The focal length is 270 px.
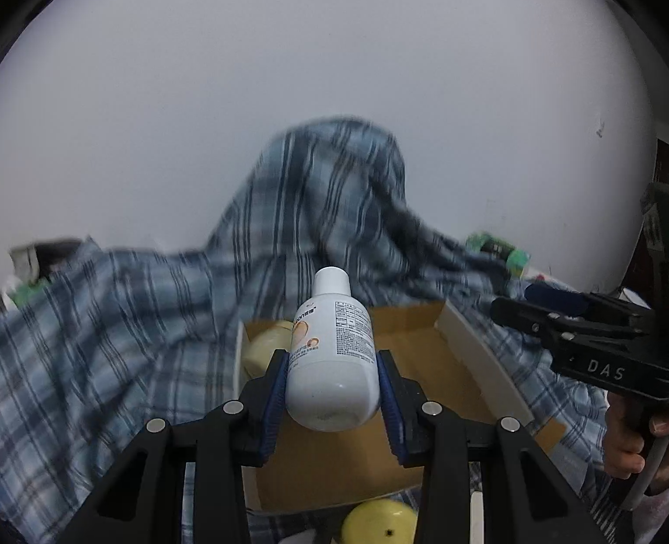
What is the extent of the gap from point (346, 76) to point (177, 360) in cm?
43.8

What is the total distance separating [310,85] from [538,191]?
2.213 feet

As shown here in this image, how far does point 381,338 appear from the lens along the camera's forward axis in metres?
0.302

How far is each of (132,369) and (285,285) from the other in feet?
0.616

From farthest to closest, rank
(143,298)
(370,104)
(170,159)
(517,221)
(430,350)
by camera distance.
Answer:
(517,221) > (370,104) > (170,159) > (430,350) > (143,298)

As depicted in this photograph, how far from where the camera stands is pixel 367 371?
0.096 meters

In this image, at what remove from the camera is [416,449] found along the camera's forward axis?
59 mm

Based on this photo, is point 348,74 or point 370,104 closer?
point 348,74

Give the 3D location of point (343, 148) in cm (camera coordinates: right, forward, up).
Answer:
(0.9, 25.9, 12.8)

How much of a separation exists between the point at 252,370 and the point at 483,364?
229 mm

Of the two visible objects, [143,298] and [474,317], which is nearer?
[143,298]

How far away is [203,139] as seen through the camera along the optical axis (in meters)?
0.319

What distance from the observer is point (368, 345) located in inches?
4.26

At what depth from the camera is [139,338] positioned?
0.228m

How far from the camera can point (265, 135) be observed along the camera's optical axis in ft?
1.140

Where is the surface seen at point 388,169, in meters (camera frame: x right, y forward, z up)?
(0.061, 0.284, 0.117)

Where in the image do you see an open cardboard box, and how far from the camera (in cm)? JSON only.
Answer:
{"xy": [420, 355], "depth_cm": 28.2}

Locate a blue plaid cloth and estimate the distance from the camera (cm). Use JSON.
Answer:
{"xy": [114, 320], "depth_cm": 21.5}

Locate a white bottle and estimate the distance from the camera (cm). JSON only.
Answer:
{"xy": [332, 342], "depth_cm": 10.2}

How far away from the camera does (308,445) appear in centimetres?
18.6
